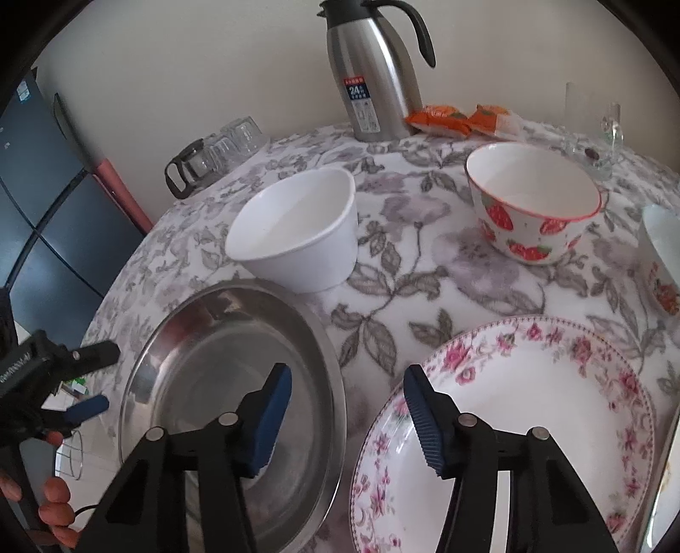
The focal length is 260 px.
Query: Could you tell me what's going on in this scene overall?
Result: A table with a floral cloth is set with bowls, a flower-edged plate and a shiny metal dish, with a steel jug, orange packets and glassware further back. Dark gripper jaws reach in from the bottom of the view, and some fingers show at the left edge.
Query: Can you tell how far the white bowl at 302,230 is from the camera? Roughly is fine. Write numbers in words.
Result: Twenty-six centimetres.
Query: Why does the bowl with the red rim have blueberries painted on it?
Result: The bowl with the red rim is actually decorated with strawberries, not blueberries.
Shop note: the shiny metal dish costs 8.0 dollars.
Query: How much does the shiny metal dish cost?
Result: The shiny metal dish costs 8.0 dollars.
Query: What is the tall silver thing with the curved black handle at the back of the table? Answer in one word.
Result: Jug
